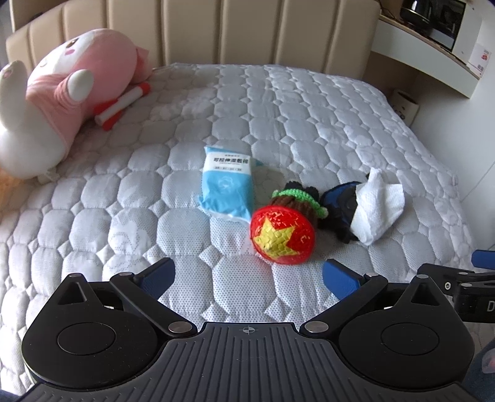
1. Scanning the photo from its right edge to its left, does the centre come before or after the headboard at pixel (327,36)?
after
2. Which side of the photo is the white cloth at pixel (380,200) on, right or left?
right
